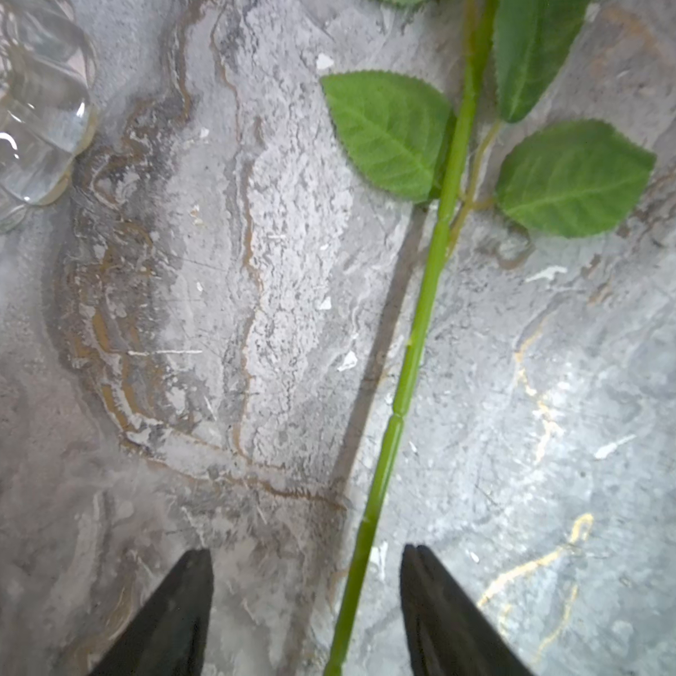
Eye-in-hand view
Projected onto the approach axis, the distance from the fingertips to the long green stem at (479, 24) comes to 9 cm.
The TCP must translate sideways to align with the long green stem at (479, 24), by 6 cm to the right.
Pointing the TCP at the long green stem at (479, 24) means moving it in the image up.
